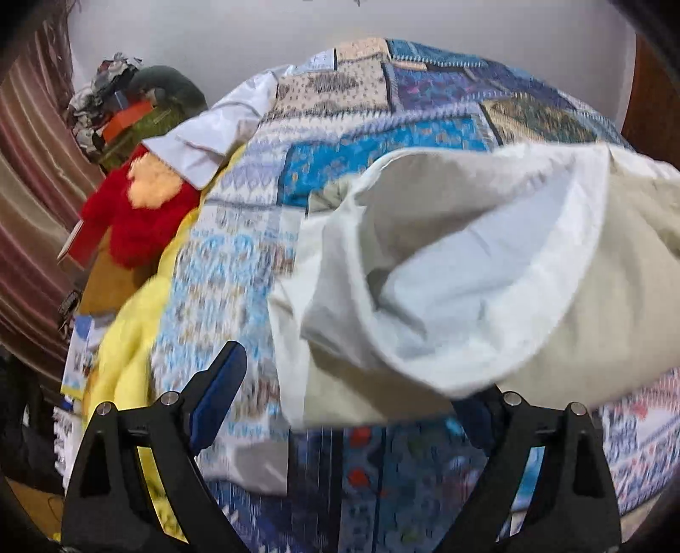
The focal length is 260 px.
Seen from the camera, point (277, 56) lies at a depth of 99.3 centimeters.
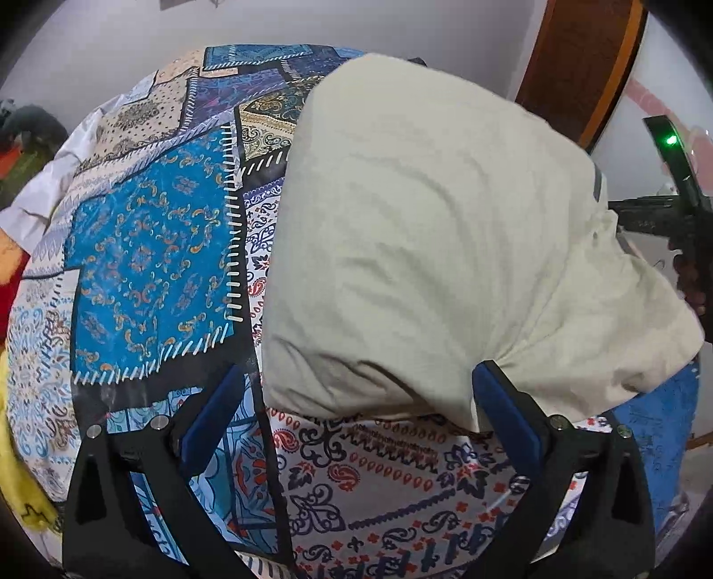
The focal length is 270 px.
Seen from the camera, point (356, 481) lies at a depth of 10.5 centimeters.
